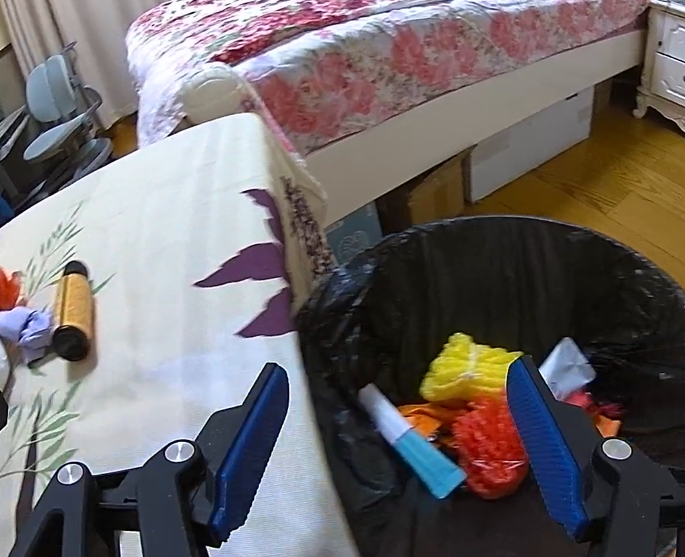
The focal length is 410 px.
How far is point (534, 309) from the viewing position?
0.288 meters

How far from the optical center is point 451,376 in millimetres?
258

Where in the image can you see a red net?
(488,449)

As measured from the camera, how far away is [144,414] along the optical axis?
0.158 meters

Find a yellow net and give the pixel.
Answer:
(468, 363)

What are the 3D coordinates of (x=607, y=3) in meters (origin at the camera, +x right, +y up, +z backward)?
(0.794, 0.866, -0.853)

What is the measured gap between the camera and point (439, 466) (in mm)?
235

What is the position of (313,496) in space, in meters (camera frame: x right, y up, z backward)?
(-0.012, -0.076, -0.129)

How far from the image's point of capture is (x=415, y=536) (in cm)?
18.8

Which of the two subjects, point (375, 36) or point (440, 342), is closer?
point (440, 342)

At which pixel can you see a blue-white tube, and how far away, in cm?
(410, 446), 24.7 cm

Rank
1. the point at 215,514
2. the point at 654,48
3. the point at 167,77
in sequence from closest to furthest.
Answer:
the point at 215,514 < the point at 167,77 < the point at 654,48

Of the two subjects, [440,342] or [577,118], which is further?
[577,118]

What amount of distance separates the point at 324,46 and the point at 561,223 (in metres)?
0.515

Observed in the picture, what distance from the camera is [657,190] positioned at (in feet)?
3.321

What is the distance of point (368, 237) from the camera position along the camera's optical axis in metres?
0.956

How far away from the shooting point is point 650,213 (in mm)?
960

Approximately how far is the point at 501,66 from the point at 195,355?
94.1cm

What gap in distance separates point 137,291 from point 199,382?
8.1cm

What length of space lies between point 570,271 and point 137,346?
28.9 centimetres

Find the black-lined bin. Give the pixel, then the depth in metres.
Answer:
(644, 285), 0.226 metres
